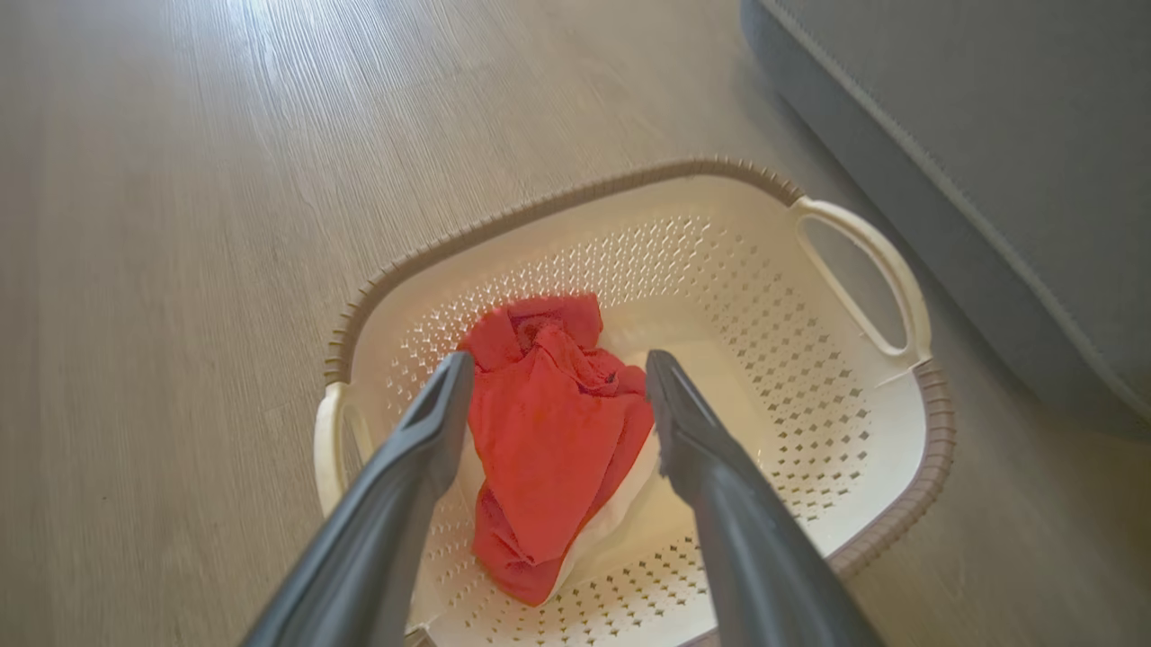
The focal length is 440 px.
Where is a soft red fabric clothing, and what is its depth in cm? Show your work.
Location: (561, 420)
Edge pixels: (551, 298), (567, 550)
Span in pixels = √((567 − 551)² + (550 − 298)²) = 253 px
Actual span ≈ 16.3 cm
Depth = focal length × actual span / span in pixels = 440 × 16.3 / 253 = 28.3 cm
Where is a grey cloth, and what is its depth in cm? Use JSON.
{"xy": [973, 101], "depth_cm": 28.0}
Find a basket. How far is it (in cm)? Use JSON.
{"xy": [677, 239], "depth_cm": 30.7}
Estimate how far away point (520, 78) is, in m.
0.54
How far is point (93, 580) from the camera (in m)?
0.30
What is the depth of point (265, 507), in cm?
32.5
